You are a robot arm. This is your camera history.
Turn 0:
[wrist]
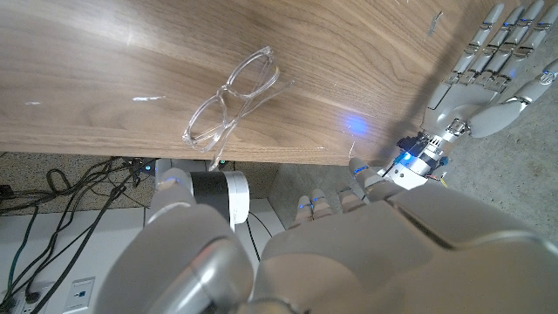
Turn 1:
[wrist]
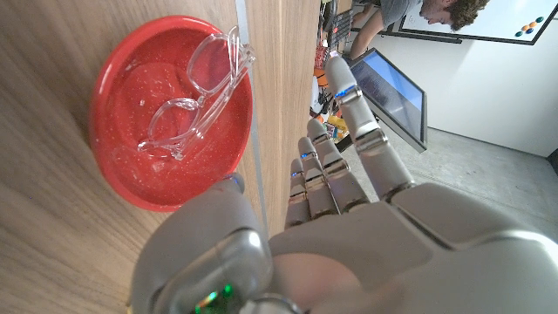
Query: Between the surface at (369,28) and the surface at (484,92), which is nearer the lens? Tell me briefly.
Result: Should be the surface at (369,28).
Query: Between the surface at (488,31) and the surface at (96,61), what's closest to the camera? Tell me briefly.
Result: The surface at (96,61), it seems.
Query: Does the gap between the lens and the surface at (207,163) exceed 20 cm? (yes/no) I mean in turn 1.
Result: Yes
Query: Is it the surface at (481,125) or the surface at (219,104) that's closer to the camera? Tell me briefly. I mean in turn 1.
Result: It's the surface at (219,104).
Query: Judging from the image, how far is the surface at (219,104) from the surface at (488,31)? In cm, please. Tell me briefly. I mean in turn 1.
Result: It's about 199.3 cm.
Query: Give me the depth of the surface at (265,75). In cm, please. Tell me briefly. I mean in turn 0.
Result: Roughly 24.0 cm from the viewpoint.
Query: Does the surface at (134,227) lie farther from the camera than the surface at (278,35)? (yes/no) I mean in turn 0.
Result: Yes
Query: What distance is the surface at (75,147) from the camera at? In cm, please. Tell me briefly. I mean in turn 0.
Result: Somewhere near 18.9 cm.
